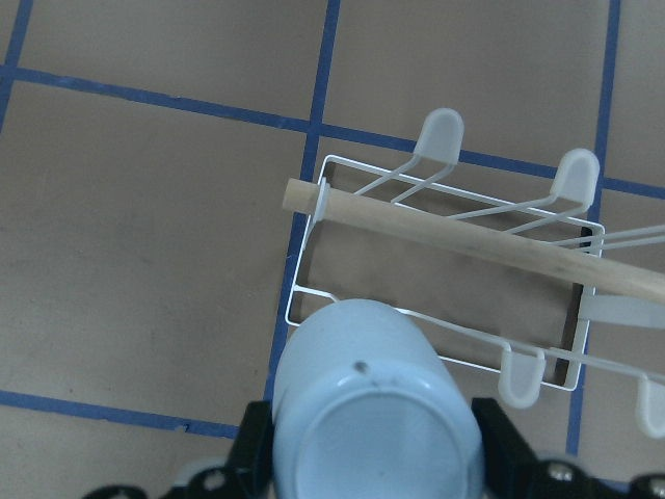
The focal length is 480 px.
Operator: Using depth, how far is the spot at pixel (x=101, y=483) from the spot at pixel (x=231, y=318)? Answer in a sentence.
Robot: The distance separating the spot at pixel (x=101, y=483) and the spot at pixel (x=231, y=318) is roughly 149 mm.
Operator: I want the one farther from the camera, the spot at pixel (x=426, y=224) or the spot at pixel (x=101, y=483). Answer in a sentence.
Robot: Between the spot at pixel (x=426, y=224) and the spot at pixel (x=101, y=483), the greater distance from the camera belongs to the spot at pixel (x=101, y=483).
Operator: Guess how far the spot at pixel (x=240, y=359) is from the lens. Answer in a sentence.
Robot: Along the camera's viewing axis, the spot at pixel (x=240, y=359) is 362 mm out.
